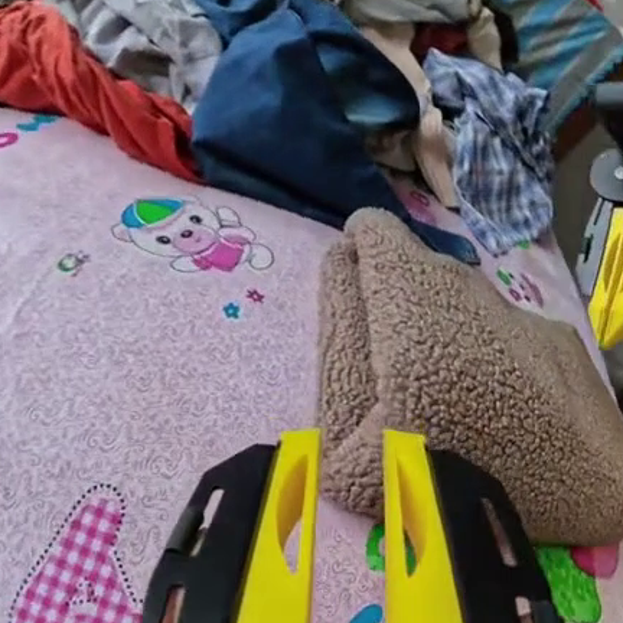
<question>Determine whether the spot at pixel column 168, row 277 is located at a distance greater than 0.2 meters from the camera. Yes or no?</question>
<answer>yes</answer>
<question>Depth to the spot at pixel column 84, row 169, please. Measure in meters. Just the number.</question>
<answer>0.394</answer>
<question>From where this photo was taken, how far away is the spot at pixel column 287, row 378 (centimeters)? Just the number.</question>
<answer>30.9</answer>
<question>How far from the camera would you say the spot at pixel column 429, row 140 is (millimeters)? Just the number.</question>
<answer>710</answer>
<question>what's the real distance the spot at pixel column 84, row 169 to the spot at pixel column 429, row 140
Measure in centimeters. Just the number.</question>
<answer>56.1</answer>
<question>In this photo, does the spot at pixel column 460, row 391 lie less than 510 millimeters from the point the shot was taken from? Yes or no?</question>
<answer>yes</answer>
